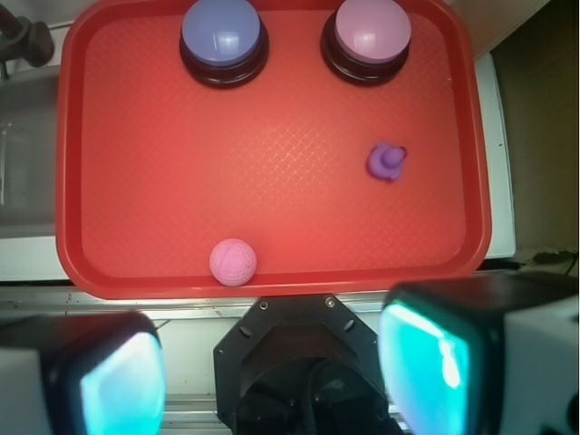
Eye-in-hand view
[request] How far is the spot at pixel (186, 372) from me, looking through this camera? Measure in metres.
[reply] Close to 0.279 metres.
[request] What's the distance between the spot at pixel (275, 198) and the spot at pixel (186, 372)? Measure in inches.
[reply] I get 7.4 inches.
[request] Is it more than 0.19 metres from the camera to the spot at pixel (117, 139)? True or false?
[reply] true
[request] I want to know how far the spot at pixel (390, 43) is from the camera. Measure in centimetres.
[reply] Looks like 26.1 centimetres.
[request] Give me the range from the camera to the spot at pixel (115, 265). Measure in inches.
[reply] I'd say 11.0 inches.
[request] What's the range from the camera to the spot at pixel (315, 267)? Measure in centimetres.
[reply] About 28.3 centimetres.
